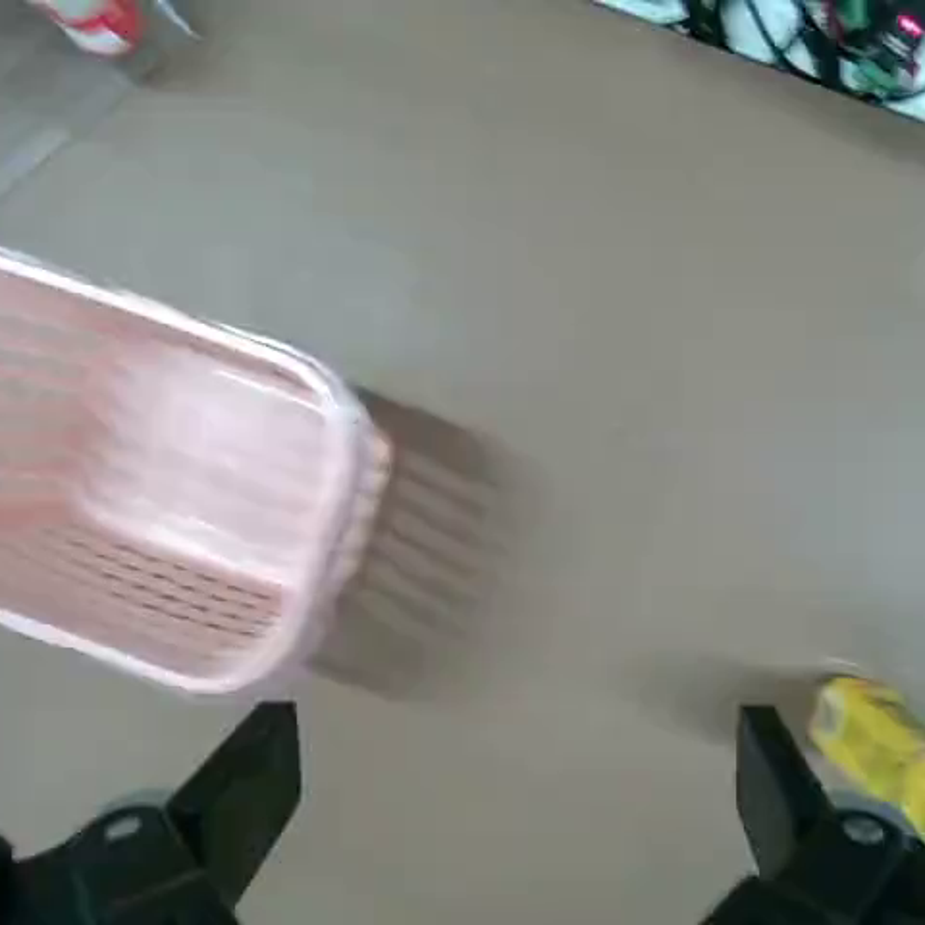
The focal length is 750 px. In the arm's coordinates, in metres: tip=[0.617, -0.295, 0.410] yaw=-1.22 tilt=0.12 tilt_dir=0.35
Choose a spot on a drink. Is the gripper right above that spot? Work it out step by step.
Drink: at (906, 762)
Spot straight below the gripper: (560, 537)
Gap right in the image ≈ 0.191 m
Gap up in the image ≈ -0.110 m
Image right, in the arm's axes = (cos(yaw), sin(yaw)) = (cos(-1.22), sin(-1.22)) = (0.344, -0.939)
Image up, in the arm's axes = (-sin(yaw), cos(yaw)) = (0.939, 0.344)
Move = gap right × image right + gap up × image up = 0.191 × (0.344, -0.939) + (-0.110) × (0.939, 0.344) = (-0.038, -0.217) m
Goal = tip + move = (0.617, -0.295) + (-0.038, -0.217) = (0.579, -0.512) m
Distance to move = √((-0.038)² + (-0.217)²) = 0.220 m
Lined up (within 0.02 m)? 0.220 ≥ 0.02, so no
